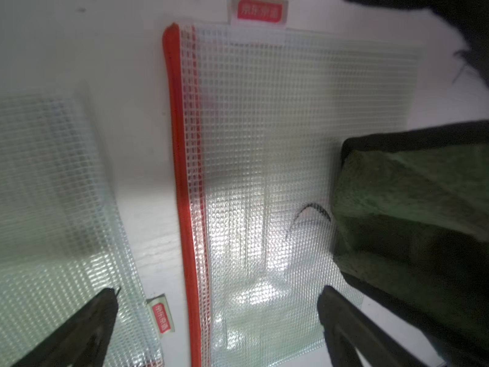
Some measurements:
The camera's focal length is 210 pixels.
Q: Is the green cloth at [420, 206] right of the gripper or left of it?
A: right
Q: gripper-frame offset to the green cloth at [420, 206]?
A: right by 9.2 cm, then up by 3.6 cm, then forward by 1.6 cm
